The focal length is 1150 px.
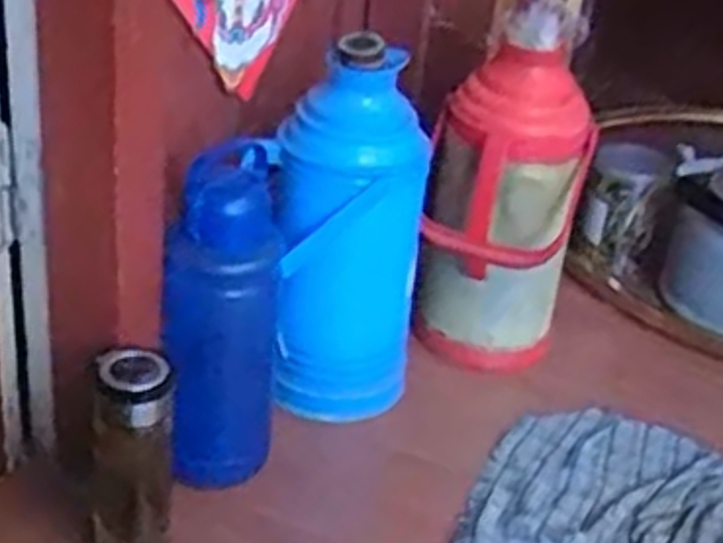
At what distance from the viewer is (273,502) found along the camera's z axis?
3.520ft

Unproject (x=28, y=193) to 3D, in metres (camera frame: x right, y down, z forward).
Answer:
(-0.269, -0.063, 0.944)

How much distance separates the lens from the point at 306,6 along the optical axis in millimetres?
1330

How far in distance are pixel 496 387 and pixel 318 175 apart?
33.6 centimetres

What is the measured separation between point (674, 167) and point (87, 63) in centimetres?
85.2

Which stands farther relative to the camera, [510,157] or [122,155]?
[510,157]

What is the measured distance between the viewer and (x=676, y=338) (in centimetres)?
135.1

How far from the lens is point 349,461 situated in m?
1.14

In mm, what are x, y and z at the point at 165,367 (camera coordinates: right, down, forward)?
(-155, 76, 921)

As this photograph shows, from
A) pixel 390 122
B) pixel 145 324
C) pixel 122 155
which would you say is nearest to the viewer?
pixel 122 155

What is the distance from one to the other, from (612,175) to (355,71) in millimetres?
532

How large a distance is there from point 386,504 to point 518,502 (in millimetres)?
125

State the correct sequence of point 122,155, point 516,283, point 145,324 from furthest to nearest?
point 516,283 → point 145,324 → point 122,155

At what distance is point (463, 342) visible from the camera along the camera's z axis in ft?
4.21

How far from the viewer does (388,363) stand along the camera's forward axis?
1176 millimetres

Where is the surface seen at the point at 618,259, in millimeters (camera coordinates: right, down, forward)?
(324, -15, 1446)

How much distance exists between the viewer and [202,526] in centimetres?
103.0

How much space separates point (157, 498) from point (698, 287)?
760 millimetres

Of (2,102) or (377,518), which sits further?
(377,518)

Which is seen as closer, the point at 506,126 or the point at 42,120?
the point at 42,120

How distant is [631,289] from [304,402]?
0.46 metres

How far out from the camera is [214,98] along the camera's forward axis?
43.50 inches

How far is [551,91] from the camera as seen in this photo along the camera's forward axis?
1119mm
